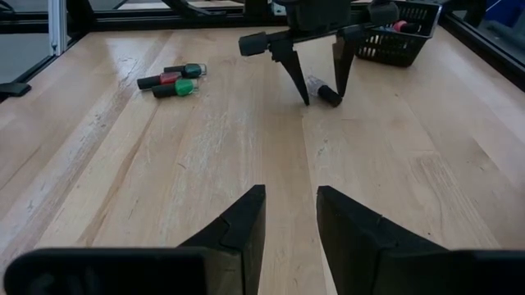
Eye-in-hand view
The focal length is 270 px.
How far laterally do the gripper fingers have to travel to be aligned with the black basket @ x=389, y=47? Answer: 17.3 centimeters to the right
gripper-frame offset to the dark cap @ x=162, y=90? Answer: 15.1 centimeters to the left, 0.4 centimeters up and 27.1 centimeters forward
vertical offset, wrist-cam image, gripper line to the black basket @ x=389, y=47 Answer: 5.9 centimeters up
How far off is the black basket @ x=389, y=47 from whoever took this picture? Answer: about 39.1 centimeters
